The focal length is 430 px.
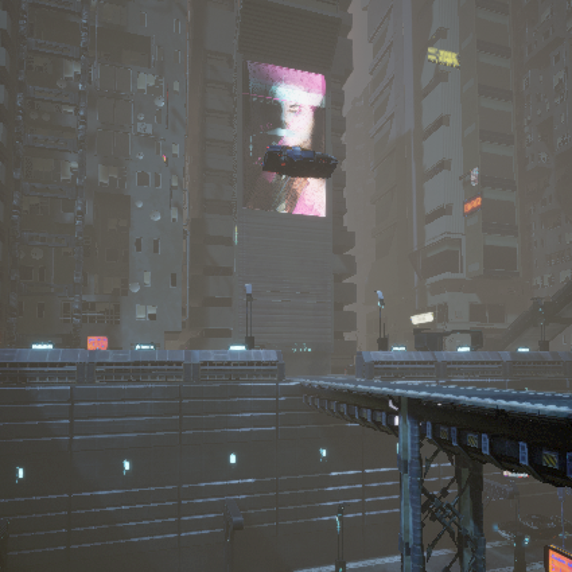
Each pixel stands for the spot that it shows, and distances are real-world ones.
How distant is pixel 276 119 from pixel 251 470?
48782mm

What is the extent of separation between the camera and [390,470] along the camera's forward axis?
2825cm

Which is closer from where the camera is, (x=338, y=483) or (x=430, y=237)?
(x=338, y=483)

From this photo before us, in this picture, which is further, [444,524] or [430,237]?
[430,237]

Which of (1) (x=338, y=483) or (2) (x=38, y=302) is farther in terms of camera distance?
(2) (x=38, y=302)

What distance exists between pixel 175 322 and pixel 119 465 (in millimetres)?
16033

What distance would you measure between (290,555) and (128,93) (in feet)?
132

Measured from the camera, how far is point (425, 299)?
59414 mm

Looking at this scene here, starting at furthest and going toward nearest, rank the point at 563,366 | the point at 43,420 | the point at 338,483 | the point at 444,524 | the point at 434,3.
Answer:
the point at 434,3 → the point at 563,366 → the point at 338,483 → the point at 43,420 → the point at 444,524

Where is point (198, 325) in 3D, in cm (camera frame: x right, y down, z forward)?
(-821, 392, 4060)

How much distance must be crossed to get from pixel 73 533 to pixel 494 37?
71.3 m

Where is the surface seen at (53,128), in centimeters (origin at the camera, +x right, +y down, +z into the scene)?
(-2011, -1327, 3974)

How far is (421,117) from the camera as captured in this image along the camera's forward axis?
64.0 metres

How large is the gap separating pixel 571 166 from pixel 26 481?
7307cm

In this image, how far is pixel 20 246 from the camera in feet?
116

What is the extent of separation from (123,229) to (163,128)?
10.2 metres

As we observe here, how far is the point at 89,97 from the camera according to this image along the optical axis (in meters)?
40.4

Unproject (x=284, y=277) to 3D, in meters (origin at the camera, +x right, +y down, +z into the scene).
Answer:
(-0.09, -0.49, 40.50)

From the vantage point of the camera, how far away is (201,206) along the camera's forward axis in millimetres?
45128

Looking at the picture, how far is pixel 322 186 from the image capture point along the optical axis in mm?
45793

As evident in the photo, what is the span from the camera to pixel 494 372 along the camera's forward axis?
107ft

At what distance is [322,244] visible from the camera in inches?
1658

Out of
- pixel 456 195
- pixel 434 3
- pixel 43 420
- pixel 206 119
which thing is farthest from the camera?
pixel 434 3
